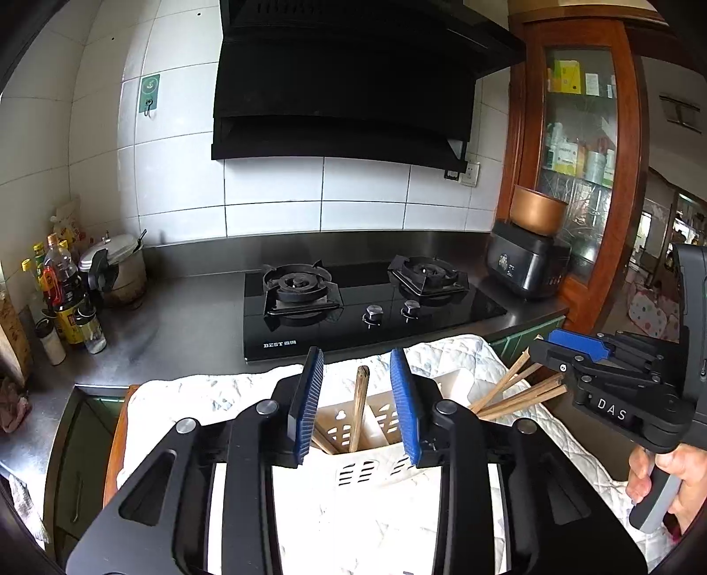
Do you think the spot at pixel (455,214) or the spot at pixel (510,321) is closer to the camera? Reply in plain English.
Comparing how far the spot at pixel (455,214) and the spot at pixel (510,321) are from the camera, the nearer is the spot at pixel (510,321).
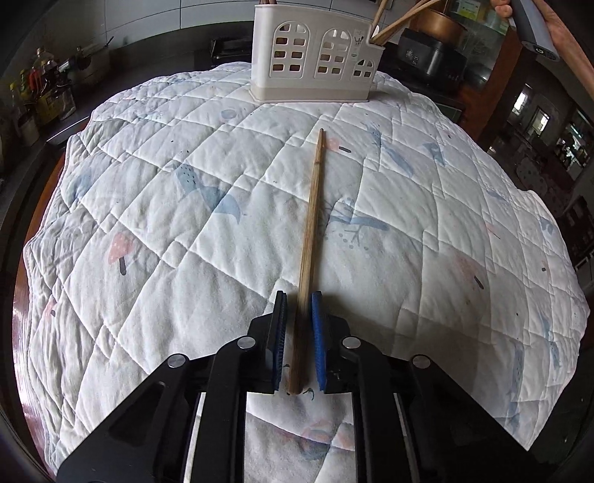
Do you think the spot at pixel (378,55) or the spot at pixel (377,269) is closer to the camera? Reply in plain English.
Comparing how far the spot at pixel (378,55) and the spot at pixel (377,269) are from the camera, the nearer is the spot at pixel (377,269).
